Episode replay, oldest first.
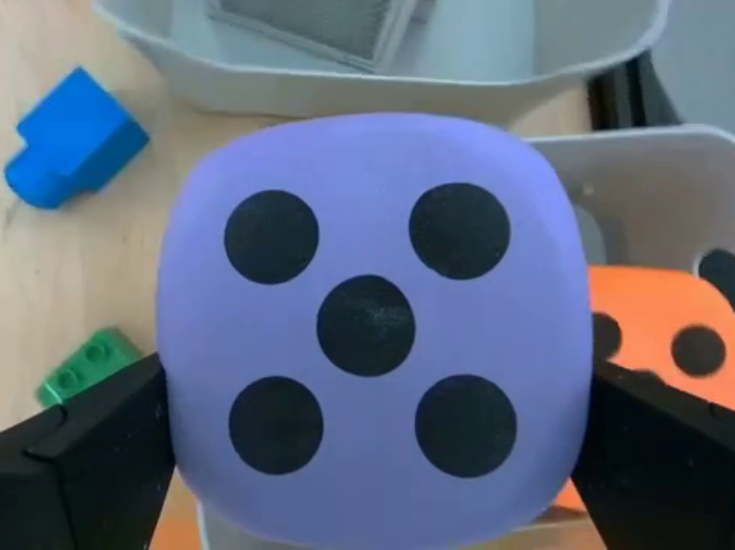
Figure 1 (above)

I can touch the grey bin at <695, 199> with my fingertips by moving 136mm right, 18mm up and 91mm forward.
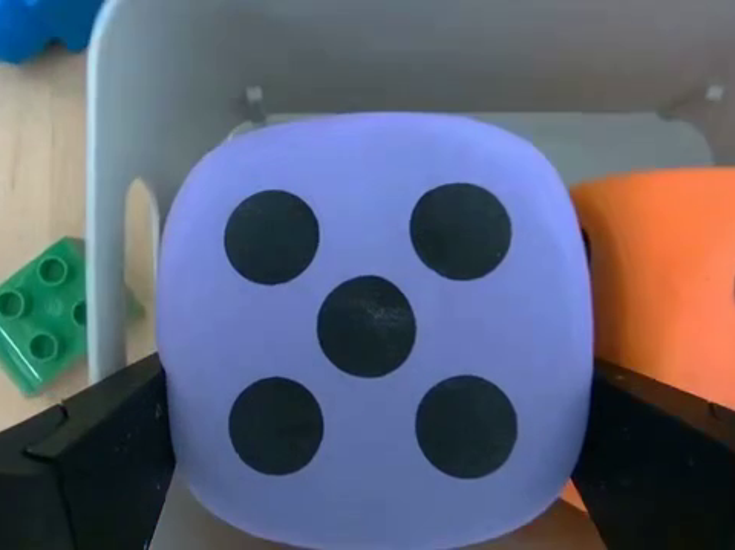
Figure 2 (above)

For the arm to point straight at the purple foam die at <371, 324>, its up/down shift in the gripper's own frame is 20mm up.
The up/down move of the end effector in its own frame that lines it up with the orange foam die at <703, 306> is 18mm up.
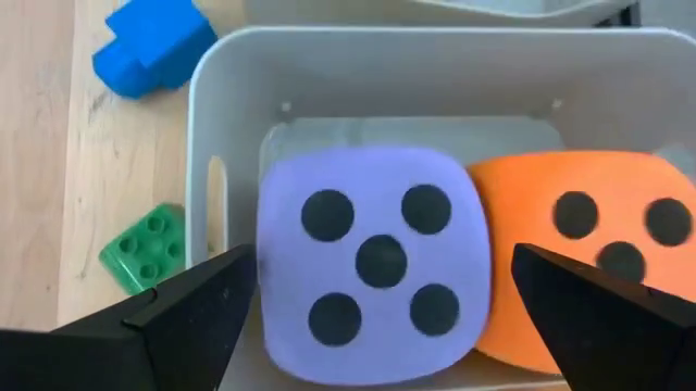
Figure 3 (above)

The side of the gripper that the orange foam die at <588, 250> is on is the right.
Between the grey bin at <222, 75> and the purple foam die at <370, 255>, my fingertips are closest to the purple foam die.
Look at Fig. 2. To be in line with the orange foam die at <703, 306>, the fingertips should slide 64mm right.
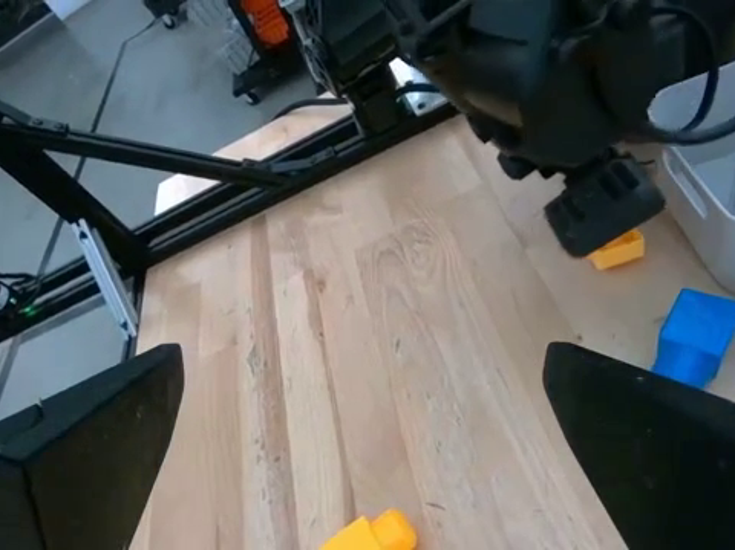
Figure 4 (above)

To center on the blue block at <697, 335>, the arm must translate right.
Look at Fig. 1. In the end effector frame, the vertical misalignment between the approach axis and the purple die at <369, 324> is 20mm up.
